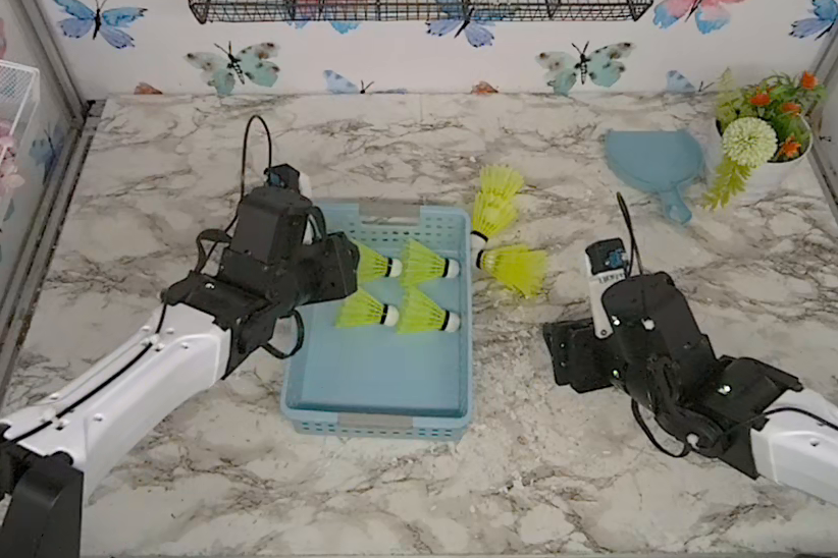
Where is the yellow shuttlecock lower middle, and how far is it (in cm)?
(417, 313), 95.8 cm
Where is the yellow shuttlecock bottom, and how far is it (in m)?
(419, 265), 1.005 m
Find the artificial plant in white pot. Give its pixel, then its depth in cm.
(763, 124), 98.9 cm
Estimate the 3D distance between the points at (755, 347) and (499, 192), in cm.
38.2
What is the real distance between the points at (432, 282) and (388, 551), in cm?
33.0
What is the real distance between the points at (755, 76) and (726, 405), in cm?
58.7
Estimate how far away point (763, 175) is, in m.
1.00
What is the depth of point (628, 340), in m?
0.66
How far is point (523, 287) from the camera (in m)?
1.00
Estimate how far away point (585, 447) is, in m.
0.89
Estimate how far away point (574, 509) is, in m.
0.85
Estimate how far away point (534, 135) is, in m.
1.20
